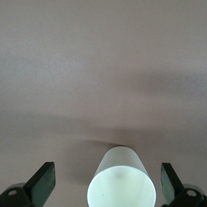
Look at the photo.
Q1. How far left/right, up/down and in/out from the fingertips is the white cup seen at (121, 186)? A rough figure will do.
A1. 1 cm to the right / 7 cm down / 10 cm forward

